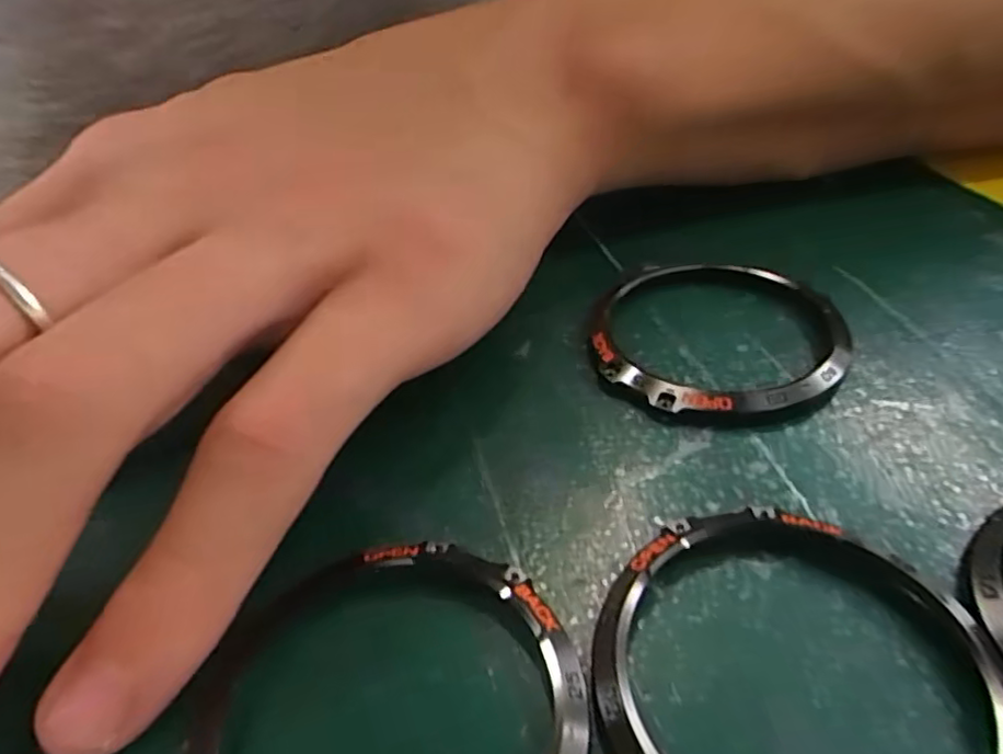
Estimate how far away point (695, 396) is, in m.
0.126
